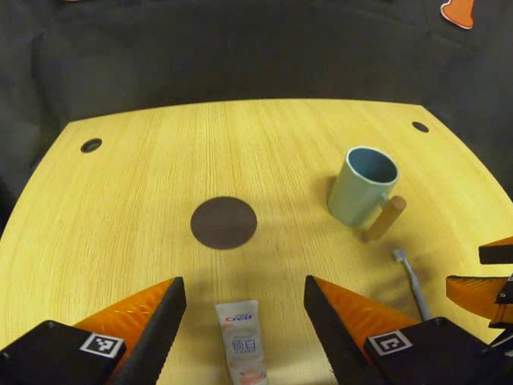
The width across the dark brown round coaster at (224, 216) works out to 9.2 centimetres.
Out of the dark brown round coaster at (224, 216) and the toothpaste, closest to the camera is the toothpaste.
